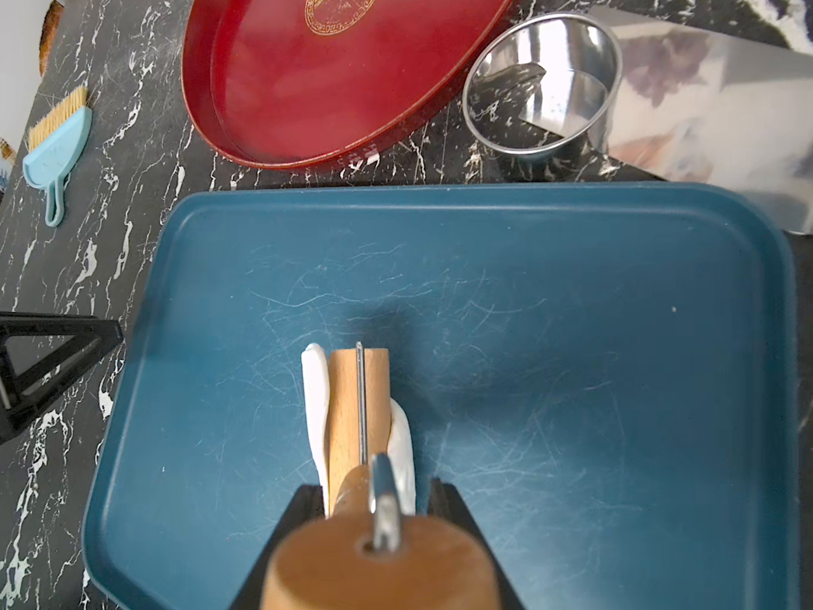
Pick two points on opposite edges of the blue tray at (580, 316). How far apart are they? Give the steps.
True size ≈ 40.1 cm
Opposite edges: (115, 404), (795, 404)
Apparent size = 795 - 115 = 680 px
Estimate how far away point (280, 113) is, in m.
0.314
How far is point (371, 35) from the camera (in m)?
0.289
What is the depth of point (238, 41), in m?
0.361
